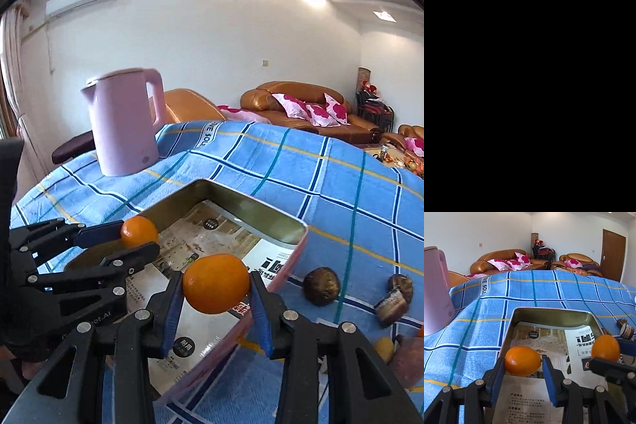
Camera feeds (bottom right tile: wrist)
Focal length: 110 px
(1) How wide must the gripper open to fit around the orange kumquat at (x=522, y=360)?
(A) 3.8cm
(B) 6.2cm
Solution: (A)
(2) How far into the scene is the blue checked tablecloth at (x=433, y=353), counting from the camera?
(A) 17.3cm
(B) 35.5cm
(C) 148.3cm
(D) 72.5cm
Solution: (A)
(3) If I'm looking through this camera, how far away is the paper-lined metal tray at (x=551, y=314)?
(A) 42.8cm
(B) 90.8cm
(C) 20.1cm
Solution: (C)
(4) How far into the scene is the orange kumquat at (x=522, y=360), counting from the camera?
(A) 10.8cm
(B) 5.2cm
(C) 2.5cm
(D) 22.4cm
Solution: (A)
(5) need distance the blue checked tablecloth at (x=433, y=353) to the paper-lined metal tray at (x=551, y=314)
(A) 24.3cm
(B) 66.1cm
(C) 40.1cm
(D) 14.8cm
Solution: (A)
